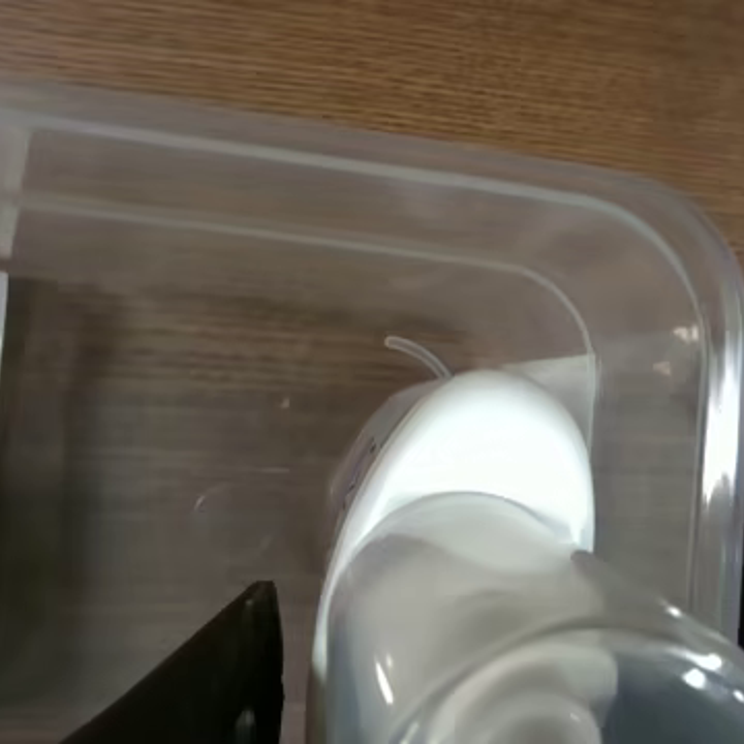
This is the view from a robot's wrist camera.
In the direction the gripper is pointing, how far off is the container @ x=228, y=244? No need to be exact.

10 centimeters

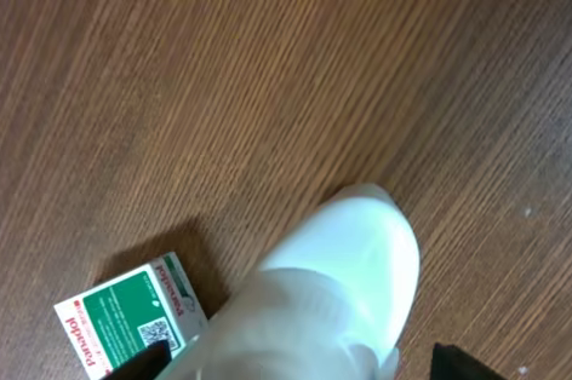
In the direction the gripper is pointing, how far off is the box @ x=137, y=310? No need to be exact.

5 centimeters

